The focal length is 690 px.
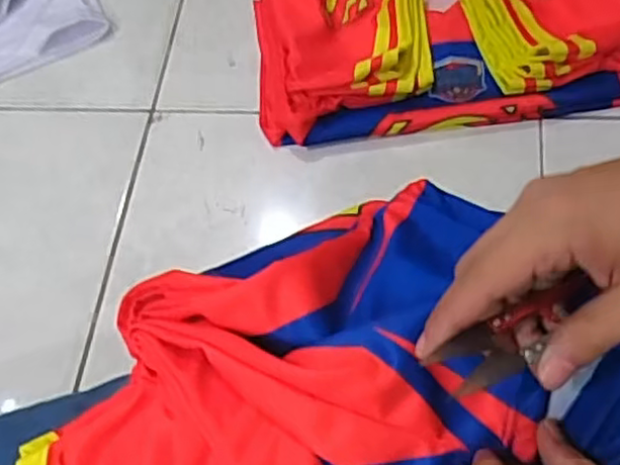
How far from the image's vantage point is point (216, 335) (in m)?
0.361

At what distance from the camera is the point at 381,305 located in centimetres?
35.7

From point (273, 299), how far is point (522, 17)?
49.1 cm

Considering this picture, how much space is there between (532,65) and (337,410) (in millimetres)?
455

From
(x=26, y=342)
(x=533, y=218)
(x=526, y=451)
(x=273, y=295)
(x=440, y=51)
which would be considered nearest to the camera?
(x=533, y=218)

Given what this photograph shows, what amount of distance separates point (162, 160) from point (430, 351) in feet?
1.576

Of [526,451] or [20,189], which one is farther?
[20,189]

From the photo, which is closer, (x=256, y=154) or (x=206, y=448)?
(x=206, y=448)

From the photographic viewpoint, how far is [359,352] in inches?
13.35

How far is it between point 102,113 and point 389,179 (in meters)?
0.310

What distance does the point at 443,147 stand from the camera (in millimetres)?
679

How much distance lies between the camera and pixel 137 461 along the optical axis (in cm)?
36.6

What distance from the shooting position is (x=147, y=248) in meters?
0.683

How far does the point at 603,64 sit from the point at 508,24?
0.108 metres

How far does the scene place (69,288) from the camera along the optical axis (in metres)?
0.677

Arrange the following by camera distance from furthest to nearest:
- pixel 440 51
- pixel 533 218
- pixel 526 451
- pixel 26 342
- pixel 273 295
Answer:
pixel 440 51, pixel 26 342, pixel 273 295, pixel 526 451, pixel 533 218

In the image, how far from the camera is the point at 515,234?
0.268 m

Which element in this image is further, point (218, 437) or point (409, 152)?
point (409, 152)

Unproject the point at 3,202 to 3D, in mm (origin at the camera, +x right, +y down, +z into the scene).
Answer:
(-303, -28, 741)

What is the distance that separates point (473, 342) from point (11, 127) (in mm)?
639

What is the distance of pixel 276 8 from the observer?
745 mm

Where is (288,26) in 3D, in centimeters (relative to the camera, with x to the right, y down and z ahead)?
(-1.8, -20.8, 72.7)

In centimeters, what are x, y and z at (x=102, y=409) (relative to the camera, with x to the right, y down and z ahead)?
(-11.1, 9.8, 38.9)
